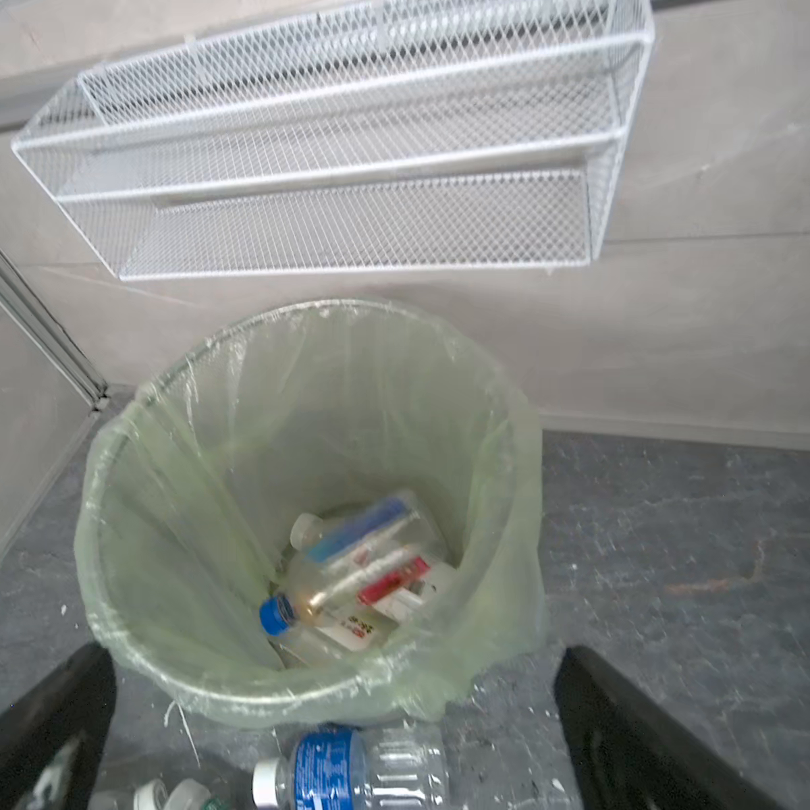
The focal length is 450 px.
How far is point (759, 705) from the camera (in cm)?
37.1
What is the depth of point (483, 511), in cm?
22.3
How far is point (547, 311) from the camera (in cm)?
48.5
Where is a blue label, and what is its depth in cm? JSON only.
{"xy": [322, 761], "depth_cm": 36.3}
